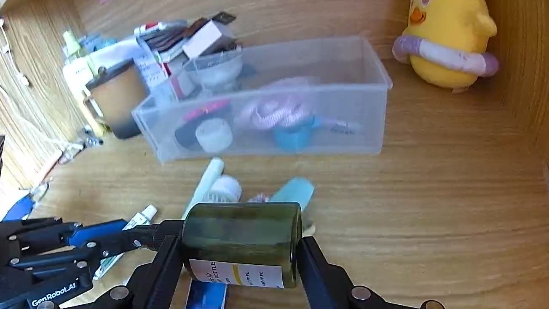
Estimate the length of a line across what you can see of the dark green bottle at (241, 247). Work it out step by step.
Real size ≈ 3.7 cm
Edge pixels: (241, 203), (241, 284)
Size in pixels = 284 - 203 = 81 px
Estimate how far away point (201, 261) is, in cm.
11.0
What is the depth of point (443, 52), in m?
0.200
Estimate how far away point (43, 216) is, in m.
0.321
